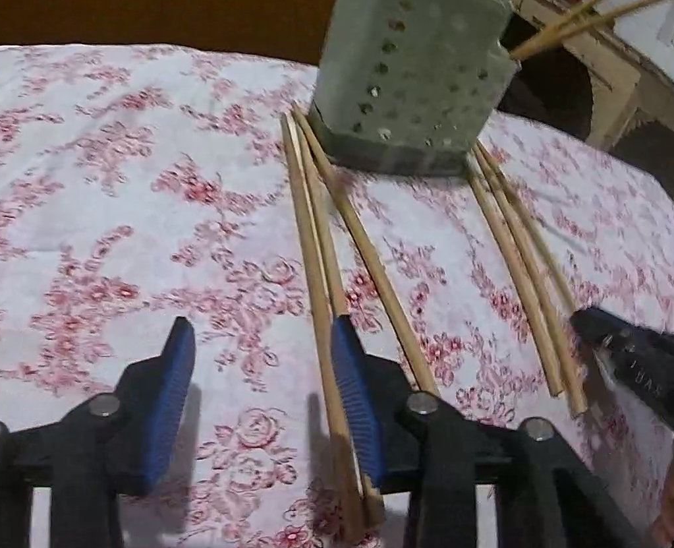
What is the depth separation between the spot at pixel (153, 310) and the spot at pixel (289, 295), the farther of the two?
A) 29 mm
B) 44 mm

A

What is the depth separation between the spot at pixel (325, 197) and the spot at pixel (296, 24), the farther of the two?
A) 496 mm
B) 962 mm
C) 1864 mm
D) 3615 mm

B

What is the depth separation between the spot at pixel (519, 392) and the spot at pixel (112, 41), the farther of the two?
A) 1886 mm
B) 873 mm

B

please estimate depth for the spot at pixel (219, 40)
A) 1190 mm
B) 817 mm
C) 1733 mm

A

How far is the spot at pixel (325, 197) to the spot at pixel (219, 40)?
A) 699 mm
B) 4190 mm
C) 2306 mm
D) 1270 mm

D

